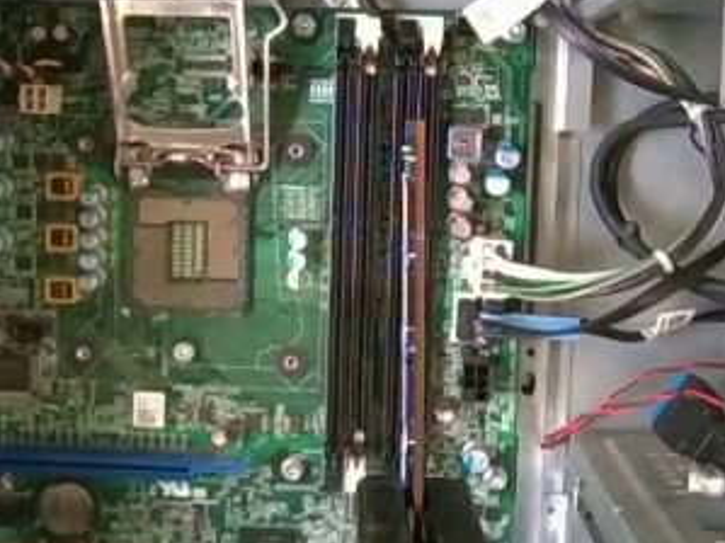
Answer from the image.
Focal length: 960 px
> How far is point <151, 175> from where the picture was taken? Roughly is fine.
13 in, roughly.
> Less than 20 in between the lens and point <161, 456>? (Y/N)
Y.
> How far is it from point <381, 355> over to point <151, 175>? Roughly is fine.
Approximately 4 in.
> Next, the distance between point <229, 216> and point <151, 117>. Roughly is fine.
Just about 2 in.
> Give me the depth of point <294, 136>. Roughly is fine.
About 13 in.
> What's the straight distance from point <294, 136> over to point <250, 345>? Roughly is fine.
roughly 3 in
